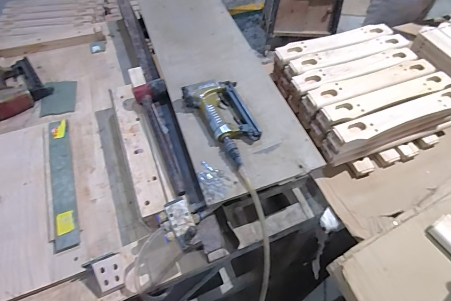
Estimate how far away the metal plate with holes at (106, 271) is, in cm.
60.4
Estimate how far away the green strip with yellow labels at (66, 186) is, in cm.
75.2
